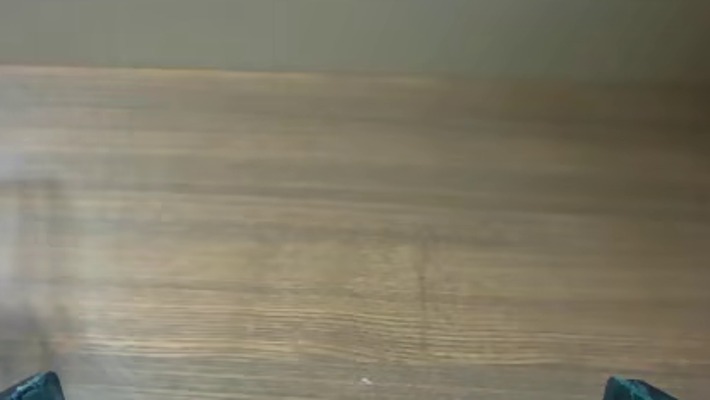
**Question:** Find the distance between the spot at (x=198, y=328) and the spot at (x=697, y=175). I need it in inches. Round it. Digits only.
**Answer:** 17

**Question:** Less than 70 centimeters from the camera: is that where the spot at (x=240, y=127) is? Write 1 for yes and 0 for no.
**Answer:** 1

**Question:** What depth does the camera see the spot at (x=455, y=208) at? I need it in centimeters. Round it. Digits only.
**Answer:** 42

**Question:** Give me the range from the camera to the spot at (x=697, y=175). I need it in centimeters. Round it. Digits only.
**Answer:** 48

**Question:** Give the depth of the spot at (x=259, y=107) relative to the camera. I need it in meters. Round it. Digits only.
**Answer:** 0.54

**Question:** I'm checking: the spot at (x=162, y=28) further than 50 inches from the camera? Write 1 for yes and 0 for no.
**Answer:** 0

